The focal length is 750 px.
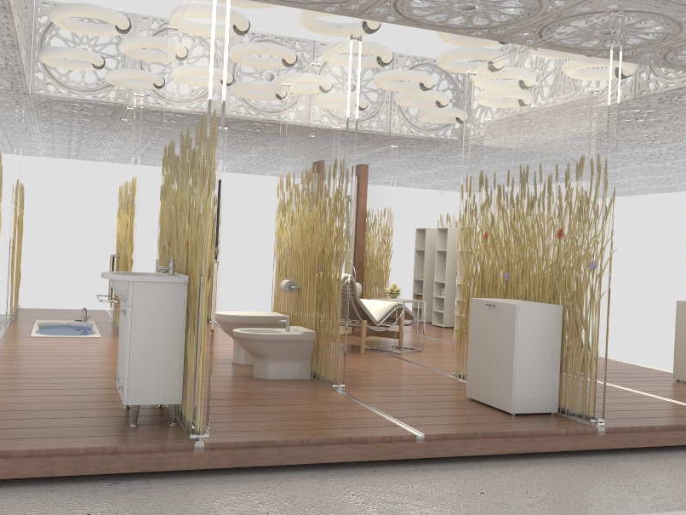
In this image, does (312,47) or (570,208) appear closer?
(570,208)

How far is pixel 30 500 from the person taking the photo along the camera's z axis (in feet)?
10.9

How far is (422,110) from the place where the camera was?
420 inches

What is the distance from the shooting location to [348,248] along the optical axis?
554cm

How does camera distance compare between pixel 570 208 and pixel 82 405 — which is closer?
pixel 82 405

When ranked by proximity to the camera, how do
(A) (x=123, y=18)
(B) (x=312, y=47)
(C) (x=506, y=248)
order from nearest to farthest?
(C) (x=506, y=248) → (A) (x=123, y=18) → (B) (x=312, y=47)

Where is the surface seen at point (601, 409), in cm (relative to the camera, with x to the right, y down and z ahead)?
(162, 95, 477)

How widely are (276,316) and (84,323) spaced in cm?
377

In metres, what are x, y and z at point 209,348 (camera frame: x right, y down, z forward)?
(-0.68, 0.46, 3.84)

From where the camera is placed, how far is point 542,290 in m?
5.28

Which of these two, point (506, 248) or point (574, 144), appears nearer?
point (574, 144)

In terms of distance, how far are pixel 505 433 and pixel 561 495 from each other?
68 cm

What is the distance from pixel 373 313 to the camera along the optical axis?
8.15 metres

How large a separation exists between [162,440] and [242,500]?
0.61 m

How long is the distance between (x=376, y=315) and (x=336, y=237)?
2.65 m

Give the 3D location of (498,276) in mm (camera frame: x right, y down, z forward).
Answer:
(1191, 143, 5812)

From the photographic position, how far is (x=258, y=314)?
261 inches

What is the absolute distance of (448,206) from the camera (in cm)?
1181

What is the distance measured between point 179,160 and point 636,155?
930 cm

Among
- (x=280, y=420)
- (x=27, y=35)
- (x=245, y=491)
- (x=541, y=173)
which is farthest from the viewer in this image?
(x=27, y=35)

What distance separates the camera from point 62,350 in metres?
6.84

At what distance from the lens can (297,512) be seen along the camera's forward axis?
3378 millimetres

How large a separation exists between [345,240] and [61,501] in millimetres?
2812
